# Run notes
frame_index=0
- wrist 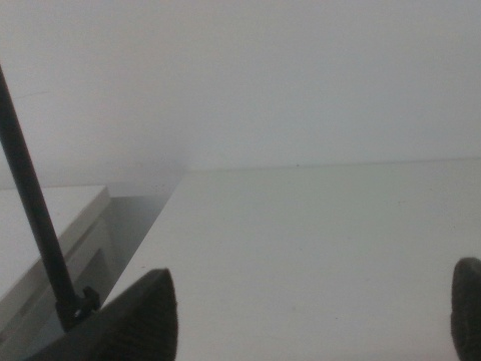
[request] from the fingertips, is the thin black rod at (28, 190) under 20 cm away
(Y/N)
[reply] N
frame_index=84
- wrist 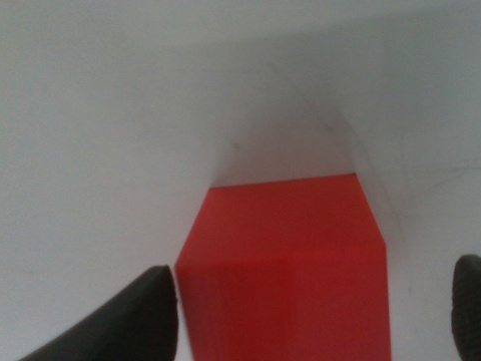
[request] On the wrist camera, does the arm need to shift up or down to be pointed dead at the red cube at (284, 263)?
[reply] up
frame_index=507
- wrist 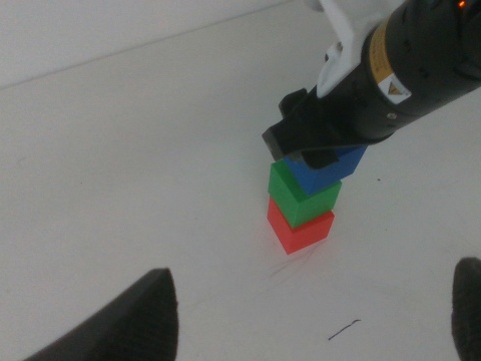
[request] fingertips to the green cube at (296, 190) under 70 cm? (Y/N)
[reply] Y
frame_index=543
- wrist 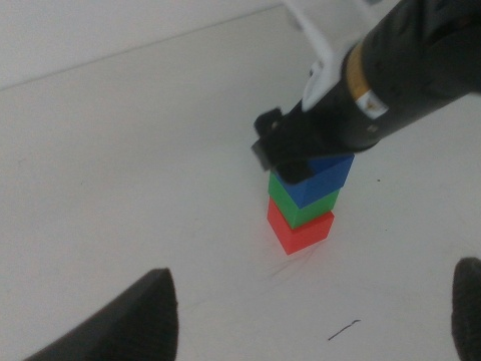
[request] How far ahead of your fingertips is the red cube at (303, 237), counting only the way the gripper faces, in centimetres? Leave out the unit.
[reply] 32.5
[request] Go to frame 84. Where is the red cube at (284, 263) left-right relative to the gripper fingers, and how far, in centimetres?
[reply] left by 1.0
